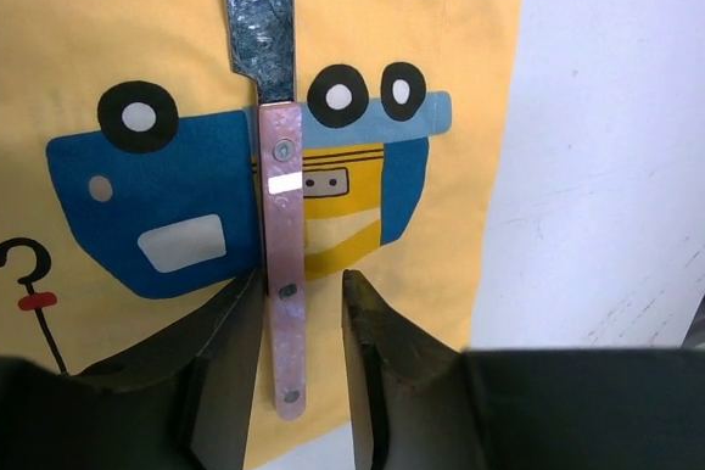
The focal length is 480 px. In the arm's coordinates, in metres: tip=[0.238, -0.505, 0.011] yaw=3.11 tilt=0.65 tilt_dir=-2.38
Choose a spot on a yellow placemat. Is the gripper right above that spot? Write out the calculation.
Yellow placemat: pixel (45, 18)
Where the gripper would land: (300, 279)
Gap right in the image ≈ -0.054 m
Gap up in the image ≈ 0.076 m
Image right, in the arm's axes = (cos(yaw), sin(yaw)) = (cos(3.11), sin(3.11)) = (-1.000, 0.032)
Image up, in the arm's axes = (-sin(yaw), cos(yaw)) = (-0.032, -1.000)
Move = gap right * image right + gap up * image up = -0.054 * (-1.000, 0.032) + 0.076 * (-0.032, -1.000) = (0.052, -0.078) m
New position = tip + move = (0.238, -0.505) + (0.052, -0.078) = (0.290, -0.583) m
Distance to move = sqrt(0.052^2 + (-0.078)^2) = 0.094 m
Lined up (within 0.02 m)? 0.094 >= 0.02, so no
